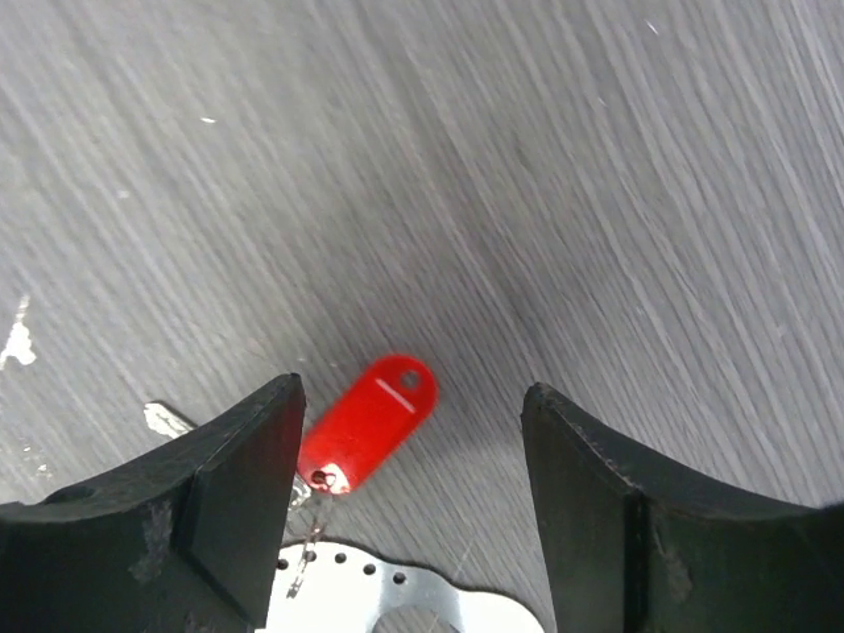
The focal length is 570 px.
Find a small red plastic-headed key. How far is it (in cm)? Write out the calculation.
Position in the image: (371, 422)
Edge pixels: (307, 484), (425, 364)
Apparent size = sqrt((425 - 307)^2 + (484 - 364)^2) = 168 px
True size ≈ 4.9 cm
Depth = focal length * true size / apparent size = 570 * 4.9 / 168 = 16.6 cm
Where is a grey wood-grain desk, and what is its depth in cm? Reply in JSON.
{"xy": [728, 198], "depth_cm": 15.6}
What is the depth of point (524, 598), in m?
0.181
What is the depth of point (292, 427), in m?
0.138
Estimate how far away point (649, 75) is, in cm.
14.9
